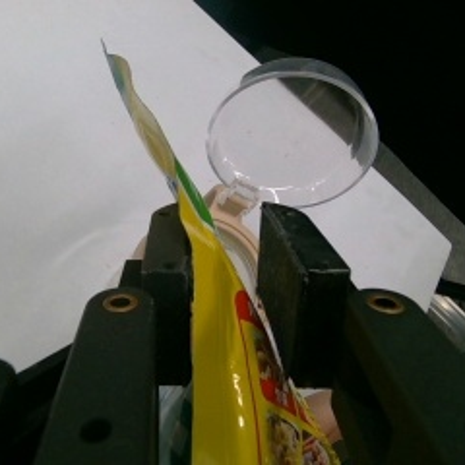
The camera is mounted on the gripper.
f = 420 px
will need to grip the round lid, how wide is it
a. 3.2 in
b. 5.9 in
a
